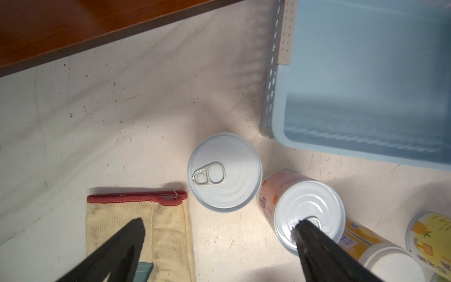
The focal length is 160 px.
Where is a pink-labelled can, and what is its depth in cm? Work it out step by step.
Pixel: (295, 198)
Edge pixels: (271, 227), (333, 190)
Size in the image = sqrt((333 - 271)^2 + (227 - 190)^2) = 72 px
Physical size: about 7.4 cm
Distance from the camera = focal length * physical size / size in the image = 160 * 7.4 / 72 = 16.4 cm
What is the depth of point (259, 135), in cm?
22.1
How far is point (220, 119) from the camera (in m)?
0.218
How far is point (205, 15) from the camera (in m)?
0.216
